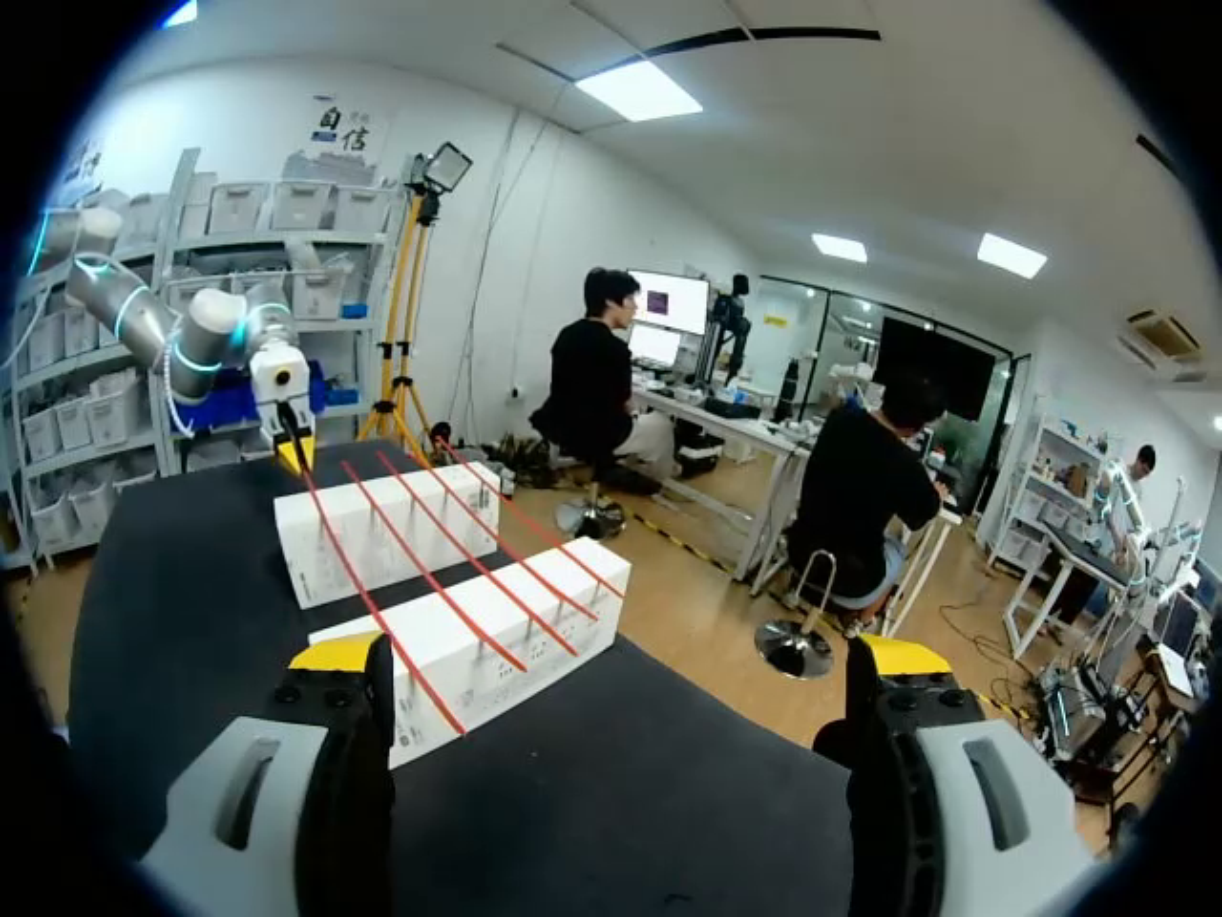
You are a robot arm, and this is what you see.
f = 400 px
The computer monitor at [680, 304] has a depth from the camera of 232.0cm.
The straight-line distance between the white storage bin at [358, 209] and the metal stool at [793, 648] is 279.2cm.
